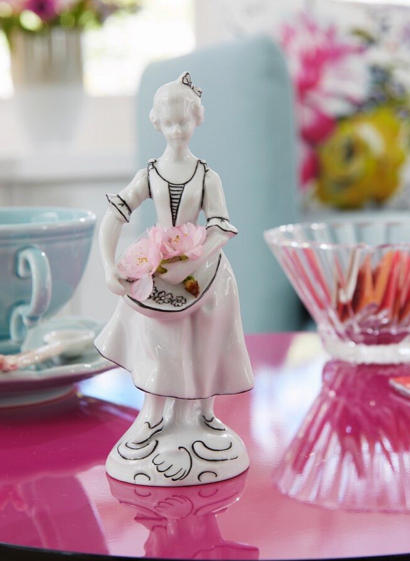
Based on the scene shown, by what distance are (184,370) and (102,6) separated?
1.79m

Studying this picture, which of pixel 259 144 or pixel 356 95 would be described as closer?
pixel 259 144

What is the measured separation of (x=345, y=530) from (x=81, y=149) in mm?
2162

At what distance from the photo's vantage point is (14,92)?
2.19m

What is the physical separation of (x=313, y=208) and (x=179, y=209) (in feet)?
4.33

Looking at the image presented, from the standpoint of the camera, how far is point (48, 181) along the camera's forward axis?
7.30 ft

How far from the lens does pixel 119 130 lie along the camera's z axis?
8.31 feet

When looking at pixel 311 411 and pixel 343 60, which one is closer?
pixel 311 411

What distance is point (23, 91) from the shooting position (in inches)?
85.5

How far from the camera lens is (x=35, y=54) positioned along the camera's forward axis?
2.18 metres

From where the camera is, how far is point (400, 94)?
1.88m

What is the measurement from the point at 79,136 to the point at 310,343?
5.77 ft

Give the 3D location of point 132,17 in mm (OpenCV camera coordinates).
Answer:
(-204, -739, 2485)

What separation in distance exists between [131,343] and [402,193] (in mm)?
1438

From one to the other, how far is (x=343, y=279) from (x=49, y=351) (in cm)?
30

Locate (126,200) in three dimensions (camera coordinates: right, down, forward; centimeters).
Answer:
(-4, -5, 50)

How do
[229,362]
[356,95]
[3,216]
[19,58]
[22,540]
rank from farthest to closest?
[19,58], [356,95], [3,216], [229,362], [22,540]

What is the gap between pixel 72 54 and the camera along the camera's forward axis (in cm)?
220

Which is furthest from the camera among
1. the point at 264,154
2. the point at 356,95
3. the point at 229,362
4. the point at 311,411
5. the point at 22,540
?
the point at 356,95

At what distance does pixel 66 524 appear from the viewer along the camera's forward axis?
0.44 m

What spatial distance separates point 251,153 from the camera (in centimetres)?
149

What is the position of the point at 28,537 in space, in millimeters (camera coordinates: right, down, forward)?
(-82, 120, 421)
